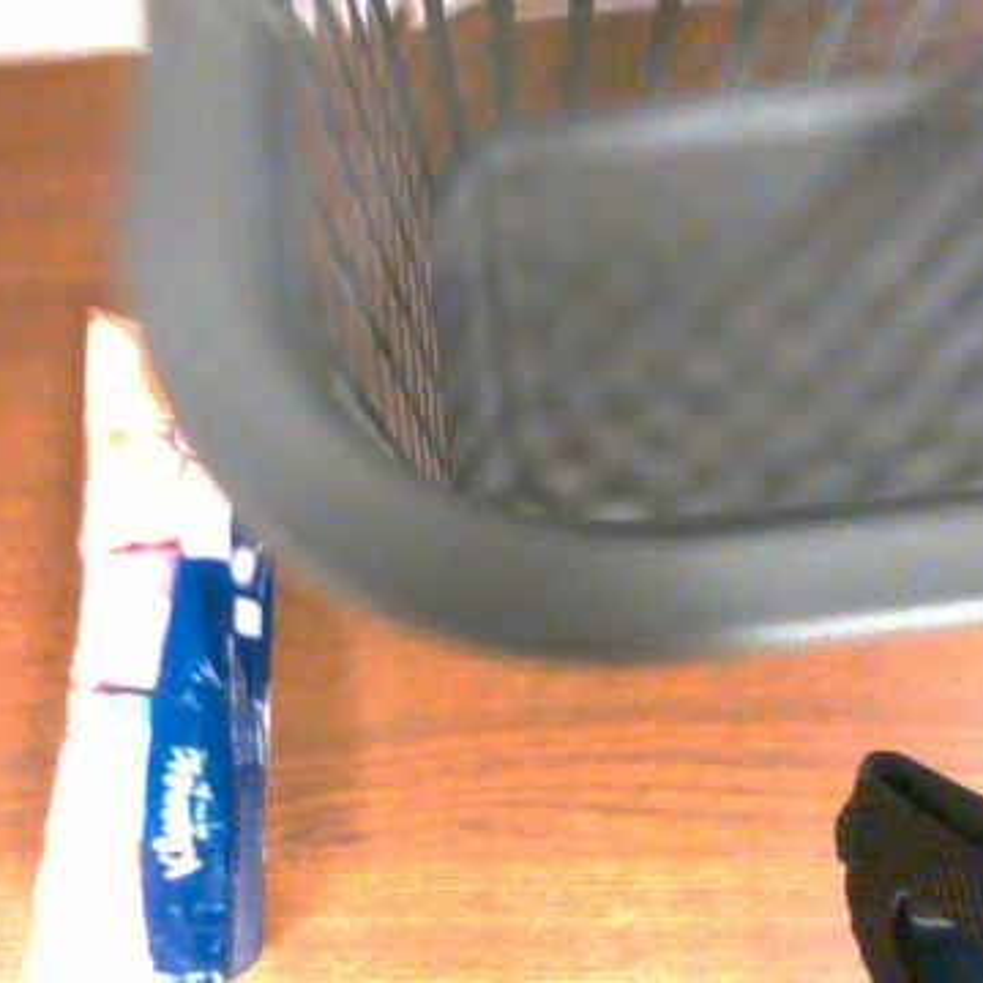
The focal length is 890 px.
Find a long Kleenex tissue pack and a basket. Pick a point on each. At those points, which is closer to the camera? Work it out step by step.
Long Kleenex tissue pack: pixel (151, 869), depth ≈ 31.6 cm
Basket: pixel (722, 323), depth ≈ 38.8 cm
Comparison: 31.6 < 38.8
Closer to the camera: long Kleenex tissue pack
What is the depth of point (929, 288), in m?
0.38
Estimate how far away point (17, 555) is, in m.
0.42
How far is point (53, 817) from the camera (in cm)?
32.8
